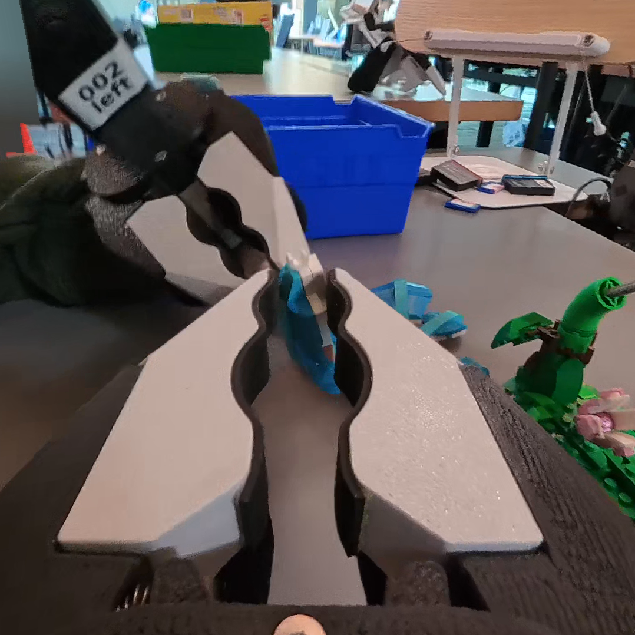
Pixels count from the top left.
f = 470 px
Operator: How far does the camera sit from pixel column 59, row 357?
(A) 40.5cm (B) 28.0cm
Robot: (B) 28.0cm
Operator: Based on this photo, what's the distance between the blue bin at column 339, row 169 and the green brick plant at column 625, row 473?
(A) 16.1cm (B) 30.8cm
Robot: (B) 30.8cm
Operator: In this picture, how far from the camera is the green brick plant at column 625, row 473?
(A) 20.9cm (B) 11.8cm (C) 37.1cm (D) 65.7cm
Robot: (A) 20.9cm
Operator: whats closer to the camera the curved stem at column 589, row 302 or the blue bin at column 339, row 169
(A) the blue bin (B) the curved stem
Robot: (B) the curved stem
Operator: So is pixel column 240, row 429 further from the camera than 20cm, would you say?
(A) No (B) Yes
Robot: (A) No
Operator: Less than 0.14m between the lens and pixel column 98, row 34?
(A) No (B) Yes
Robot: (A) No
